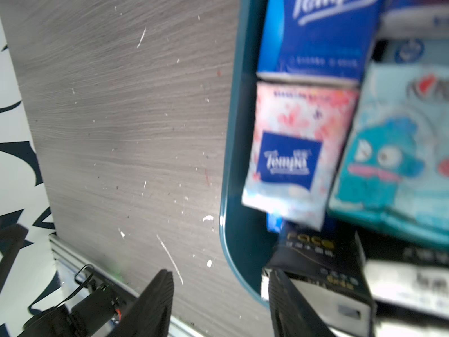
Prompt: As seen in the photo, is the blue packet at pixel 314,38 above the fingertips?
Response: Yes

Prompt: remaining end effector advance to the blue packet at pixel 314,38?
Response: 5 centimetres

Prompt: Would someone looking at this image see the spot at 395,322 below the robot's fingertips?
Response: Yes

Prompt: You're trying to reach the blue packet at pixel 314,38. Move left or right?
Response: Right

